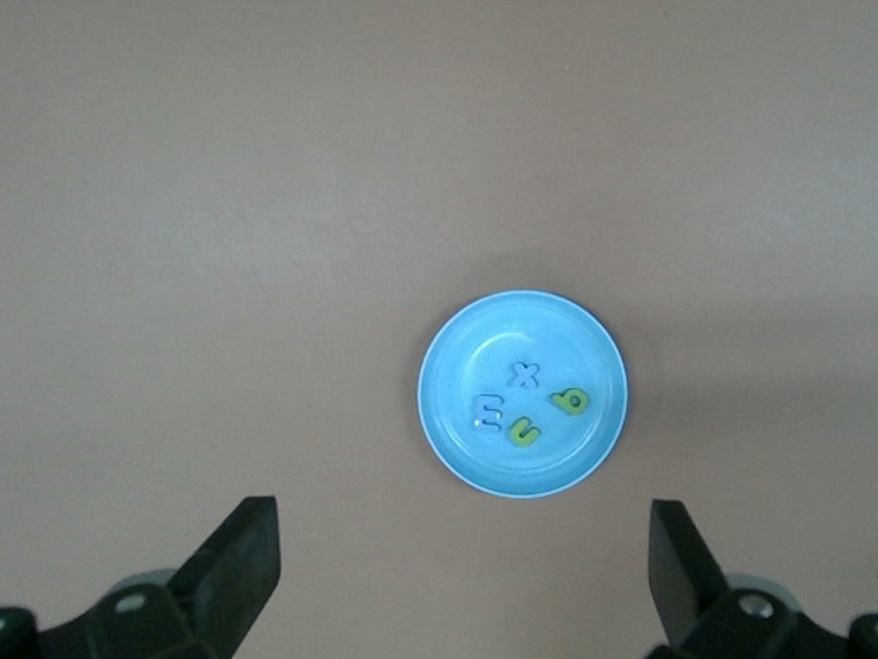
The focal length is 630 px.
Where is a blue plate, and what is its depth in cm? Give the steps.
Pixel: (521, 379)
Endpoints: (419, 394), (625, 394)
Size in pixels = 625 - 419 = 206 px
Physical size ≈ 19.8 cm
Depth = focal length × physical size / size in pixels = 630 × 19.8 / 206 = 60.6 cm
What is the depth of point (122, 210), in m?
0.609
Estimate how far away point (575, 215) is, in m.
0.620
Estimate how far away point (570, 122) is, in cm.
61.6
